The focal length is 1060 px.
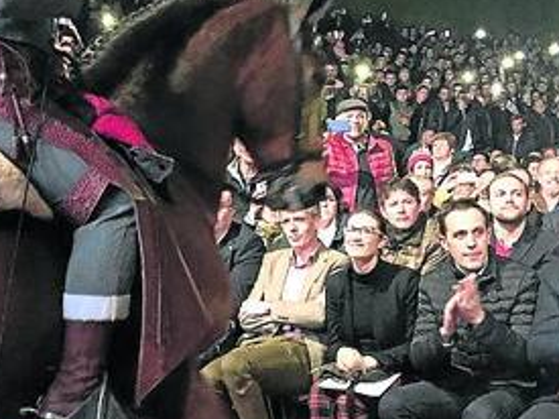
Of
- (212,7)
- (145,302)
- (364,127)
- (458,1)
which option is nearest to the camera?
(145,302)

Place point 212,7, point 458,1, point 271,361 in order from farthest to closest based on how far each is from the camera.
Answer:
point 458,1, point 271,361, point 212,7

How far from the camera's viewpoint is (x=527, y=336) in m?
3.95

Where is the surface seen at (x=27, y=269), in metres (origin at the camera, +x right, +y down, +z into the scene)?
(-0.57, 0.14, 2.38)

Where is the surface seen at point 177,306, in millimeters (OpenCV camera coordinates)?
(-243, 229, 2526)

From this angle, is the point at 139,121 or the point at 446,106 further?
the point at 446,106

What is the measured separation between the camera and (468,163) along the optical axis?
271 inches

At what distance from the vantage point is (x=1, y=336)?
230 centimetres

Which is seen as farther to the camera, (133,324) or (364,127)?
(364,127)

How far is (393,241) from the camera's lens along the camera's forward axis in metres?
5.20

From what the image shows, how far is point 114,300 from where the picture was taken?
2.39 m

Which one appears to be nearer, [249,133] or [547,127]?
[249,133]

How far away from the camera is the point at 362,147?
835 cm

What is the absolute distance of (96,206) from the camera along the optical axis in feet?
7.93

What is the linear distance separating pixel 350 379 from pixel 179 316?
6.01 ft

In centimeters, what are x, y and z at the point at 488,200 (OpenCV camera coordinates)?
(100, -5, 513)

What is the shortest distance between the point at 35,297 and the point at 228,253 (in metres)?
2.85

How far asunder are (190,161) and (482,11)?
16305mm

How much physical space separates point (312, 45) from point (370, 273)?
1.58 meters

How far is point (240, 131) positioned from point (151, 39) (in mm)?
390

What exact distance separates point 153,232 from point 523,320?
1.97 metres

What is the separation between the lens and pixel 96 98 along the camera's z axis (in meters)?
2.67

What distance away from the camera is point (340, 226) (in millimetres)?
6072
